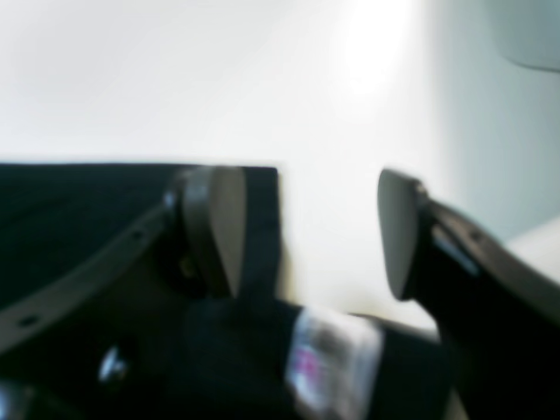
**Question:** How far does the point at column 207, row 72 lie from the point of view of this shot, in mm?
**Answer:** 240

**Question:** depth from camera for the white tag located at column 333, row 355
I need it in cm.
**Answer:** 15.4

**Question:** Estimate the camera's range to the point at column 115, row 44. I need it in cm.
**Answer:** 25.1

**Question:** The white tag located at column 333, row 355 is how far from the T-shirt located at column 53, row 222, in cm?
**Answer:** 17.0

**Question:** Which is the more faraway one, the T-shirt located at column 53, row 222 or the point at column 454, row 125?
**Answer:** point at column 454, row 125

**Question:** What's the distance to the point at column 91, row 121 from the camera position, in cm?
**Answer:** 21.9

